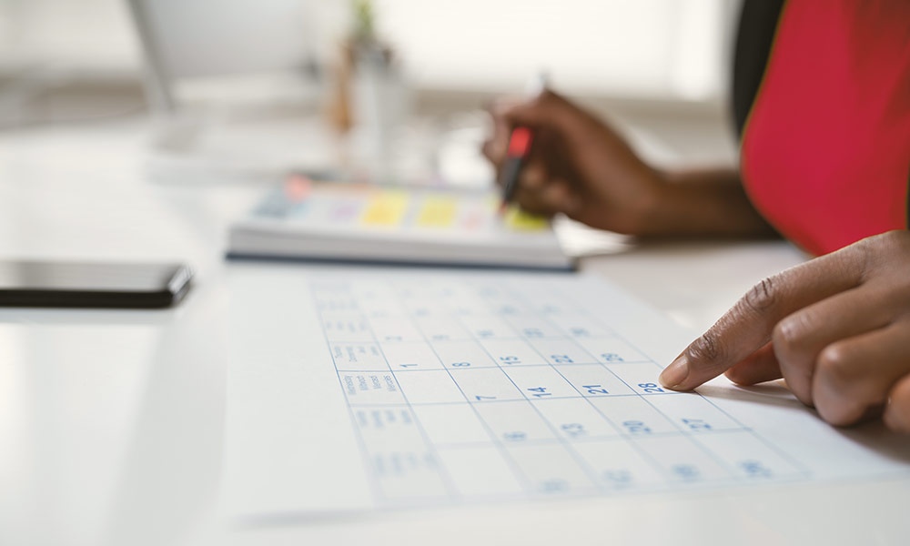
### Work out how far the blurred pen holder is from the camera's viewpoint. Write numbers in words.
one hundred two centimetres

### What gripper opening do I need for the blurred pen holder? Write numbers in words.
seven centimetres

### How long is the spiral notebook at its longest point? Write numbers in words.
nineteen centimetres

### If I'm looking through this camera, how far away is the spiral notebook? Write numbers in words.
seventy centimetres

